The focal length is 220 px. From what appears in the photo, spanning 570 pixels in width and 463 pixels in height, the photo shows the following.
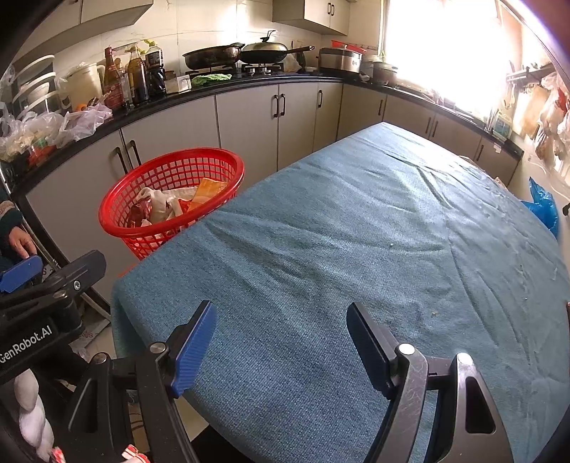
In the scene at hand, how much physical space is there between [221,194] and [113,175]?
24.35 inches

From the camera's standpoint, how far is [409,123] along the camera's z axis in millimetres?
1170

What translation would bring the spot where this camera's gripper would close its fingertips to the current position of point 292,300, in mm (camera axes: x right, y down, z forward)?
(7, 2, 20)

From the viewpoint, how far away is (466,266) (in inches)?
6.70

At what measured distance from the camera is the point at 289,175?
0.256 meters

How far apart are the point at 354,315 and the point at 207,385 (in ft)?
0.308

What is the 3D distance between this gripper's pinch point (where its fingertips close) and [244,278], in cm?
4.3

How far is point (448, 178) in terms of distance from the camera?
0.307m

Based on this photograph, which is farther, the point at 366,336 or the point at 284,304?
the point at 284,304

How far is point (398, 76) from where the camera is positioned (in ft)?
4.170

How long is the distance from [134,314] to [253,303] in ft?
0.306

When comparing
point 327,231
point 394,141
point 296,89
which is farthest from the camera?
point 296,89

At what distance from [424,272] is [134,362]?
0.216m

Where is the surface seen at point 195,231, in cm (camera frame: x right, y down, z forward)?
(-7.8, -1.3, 18.9)

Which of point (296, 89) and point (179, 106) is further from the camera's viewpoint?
point (296, 89)

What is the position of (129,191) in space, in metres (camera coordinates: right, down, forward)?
(-0.240, -0.086, 0.279)

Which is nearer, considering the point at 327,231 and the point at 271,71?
the point at 327,231

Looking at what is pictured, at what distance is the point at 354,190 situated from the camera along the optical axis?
24.4 centimetres

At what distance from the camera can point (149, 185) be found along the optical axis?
313 mm

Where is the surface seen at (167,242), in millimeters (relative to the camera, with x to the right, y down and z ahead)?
(-103, -3, 180)

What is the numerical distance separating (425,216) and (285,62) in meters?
1.645

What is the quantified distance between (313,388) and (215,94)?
3.047 feet

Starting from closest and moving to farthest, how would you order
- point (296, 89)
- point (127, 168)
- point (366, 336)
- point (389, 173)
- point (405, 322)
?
point (366, 336), point (405, 322), point (389, 173), point (127, 168), point (296, 89)

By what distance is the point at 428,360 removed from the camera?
63mm

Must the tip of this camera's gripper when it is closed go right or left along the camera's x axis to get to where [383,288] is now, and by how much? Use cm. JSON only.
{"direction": "right", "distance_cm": 7.9}

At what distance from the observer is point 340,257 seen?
175mm

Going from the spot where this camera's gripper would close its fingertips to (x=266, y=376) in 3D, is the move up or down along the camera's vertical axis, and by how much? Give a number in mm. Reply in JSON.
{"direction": "down", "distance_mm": 41}
